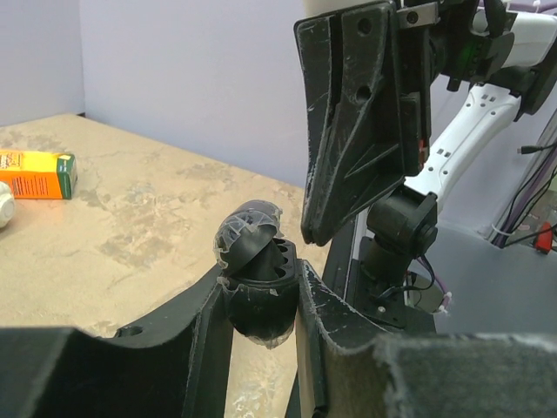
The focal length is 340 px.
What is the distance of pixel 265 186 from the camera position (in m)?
0.72

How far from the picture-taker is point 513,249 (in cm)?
70.6

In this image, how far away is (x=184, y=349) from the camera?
0.06 metres

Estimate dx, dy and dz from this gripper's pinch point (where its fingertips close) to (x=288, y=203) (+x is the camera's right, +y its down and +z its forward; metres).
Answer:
(0.017, -0.041, 0.531)

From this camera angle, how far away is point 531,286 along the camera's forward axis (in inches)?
23.46

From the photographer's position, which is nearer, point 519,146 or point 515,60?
point 515,60

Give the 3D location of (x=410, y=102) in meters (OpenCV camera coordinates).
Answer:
(0.071, -0.062, 0.191)

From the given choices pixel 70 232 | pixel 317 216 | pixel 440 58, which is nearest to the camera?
pixel 317 216

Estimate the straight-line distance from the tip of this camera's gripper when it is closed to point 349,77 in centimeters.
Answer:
10.8

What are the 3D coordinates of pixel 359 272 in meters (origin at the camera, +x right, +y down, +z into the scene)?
(0.116, 0.093, 0.520)

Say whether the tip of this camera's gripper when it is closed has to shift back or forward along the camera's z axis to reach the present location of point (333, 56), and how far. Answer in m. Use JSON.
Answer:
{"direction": "forward", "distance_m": 0.034}

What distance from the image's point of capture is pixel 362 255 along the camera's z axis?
0.55 m

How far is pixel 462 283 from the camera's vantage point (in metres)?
0.56

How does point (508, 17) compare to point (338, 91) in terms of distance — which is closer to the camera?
point (338, 91)

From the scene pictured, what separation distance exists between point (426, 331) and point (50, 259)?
1.582 ft

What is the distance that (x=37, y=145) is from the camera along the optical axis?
2.119ft

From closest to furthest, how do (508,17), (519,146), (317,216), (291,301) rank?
(291,301) → (317,216) → (508,17) → (519,146)

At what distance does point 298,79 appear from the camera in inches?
27.34

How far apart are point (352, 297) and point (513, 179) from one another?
0.45 metres

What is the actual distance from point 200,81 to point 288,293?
745mm

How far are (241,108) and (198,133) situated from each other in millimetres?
129

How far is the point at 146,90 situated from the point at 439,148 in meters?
0.67

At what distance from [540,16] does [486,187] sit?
0.38 metres

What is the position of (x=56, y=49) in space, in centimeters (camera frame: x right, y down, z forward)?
(-50.4, -35.9, 74.2)

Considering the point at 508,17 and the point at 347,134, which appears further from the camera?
the point at 508,17

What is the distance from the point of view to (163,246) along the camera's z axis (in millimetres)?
478

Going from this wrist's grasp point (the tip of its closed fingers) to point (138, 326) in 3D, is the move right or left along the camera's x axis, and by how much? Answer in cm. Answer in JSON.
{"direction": "left", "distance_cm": 2.4}
